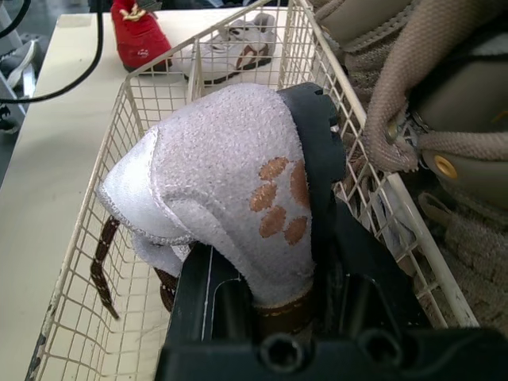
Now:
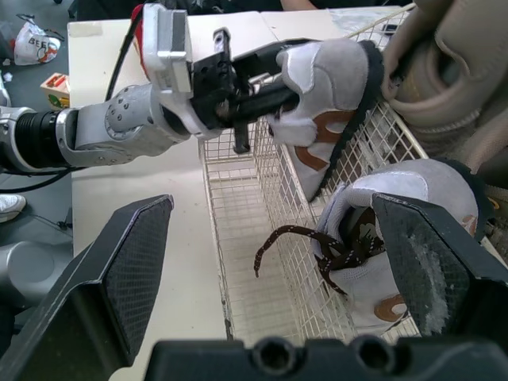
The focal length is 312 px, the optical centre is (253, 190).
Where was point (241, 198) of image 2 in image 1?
hidden
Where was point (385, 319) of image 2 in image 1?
hidden
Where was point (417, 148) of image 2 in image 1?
[348, 97]
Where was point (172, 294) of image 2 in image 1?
[75, 293]
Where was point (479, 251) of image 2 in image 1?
on the gripper
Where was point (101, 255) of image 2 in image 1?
on the gripper
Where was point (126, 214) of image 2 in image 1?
on the gripper
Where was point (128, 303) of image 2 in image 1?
on the gripper
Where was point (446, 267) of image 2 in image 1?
on the gripper
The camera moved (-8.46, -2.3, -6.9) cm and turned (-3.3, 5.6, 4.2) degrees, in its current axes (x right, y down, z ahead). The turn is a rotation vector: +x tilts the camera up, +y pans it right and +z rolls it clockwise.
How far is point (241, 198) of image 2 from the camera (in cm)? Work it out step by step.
Same point in image 1: hidden, so can't triangulate
Depth by eye ≈ 39.5 cm
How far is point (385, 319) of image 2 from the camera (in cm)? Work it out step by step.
Same point in image 1: hidden, so can't triangulate
Depth by eye ≈ 16.6 cm
